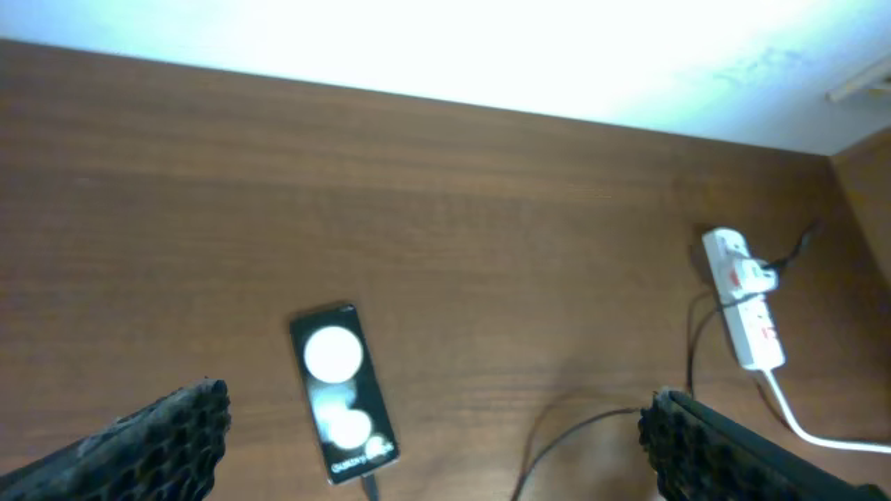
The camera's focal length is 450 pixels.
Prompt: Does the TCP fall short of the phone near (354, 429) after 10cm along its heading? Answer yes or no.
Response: Yes.

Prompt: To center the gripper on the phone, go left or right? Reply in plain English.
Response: Compared with the jaws, the phone is off to the left.

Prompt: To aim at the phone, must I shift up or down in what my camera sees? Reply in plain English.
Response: In image space, the end effector points at the phone after moving down.

